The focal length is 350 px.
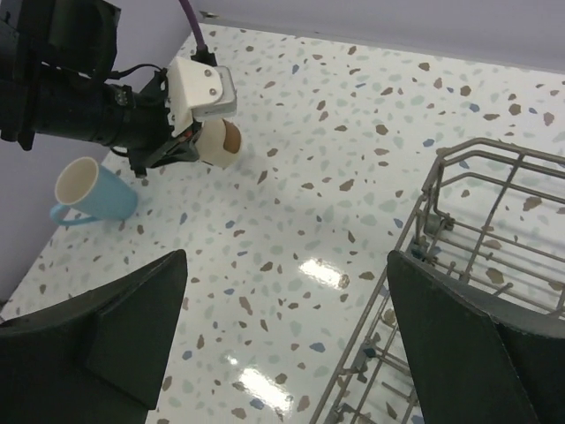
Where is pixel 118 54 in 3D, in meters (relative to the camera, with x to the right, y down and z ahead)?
(-0.337, -0.322, 0.678)

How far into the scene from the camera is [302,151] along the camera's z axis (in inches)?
21.52

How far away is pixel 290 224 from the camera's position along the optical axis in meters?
0.505

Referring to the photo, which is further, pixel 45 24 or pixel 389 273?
pixel 45 24

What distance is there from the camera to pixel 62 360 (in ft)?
0.222

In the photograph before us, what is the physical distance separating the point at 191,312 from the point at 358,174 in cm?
31.4

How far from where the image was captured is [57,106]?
0.904ft

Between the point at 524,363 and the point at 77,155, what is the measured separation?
784 millimetres

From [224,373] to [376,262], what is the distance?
246 millimetres

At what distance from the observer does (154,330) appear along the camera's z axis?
4.48 inches

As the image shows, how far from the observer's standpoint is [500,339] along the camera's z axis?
0.070 metres

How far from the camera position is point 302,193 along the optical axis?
51.9 centimetres

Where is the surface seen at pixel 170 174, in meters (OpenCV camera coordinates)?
(-0.211, -0.076, 0.616)

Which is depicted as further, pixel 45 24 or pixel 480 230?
pixel 480 230

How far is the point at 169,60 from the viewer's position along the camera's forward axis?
0.773 meters

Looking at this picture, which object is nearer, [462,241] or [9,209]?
[462,241]

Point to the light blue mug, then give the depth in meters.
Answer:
(88, 196), 0.516 meters

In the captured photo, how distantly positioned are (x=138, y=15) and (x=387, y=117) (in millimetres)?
538
